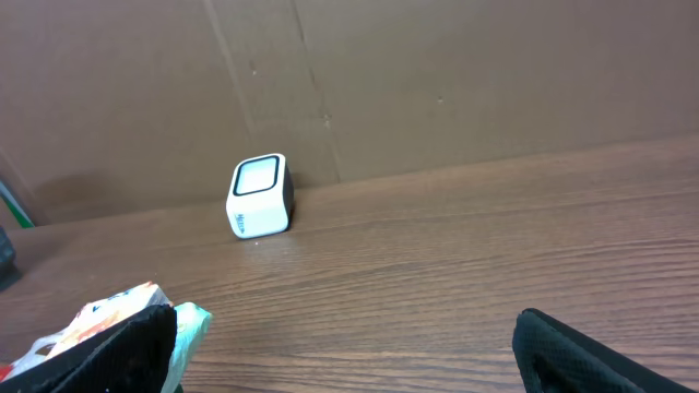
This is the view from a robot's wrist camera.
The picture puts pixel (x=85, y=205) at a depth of 82.0 centimetres.
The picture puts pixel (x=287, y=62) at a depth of 57.7 centimetres.
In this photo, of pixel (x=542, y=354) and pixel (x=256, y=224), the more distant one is pixel (x=256, y=224).
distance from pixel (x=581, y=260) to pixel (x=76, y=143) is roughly 90.8 centimetres
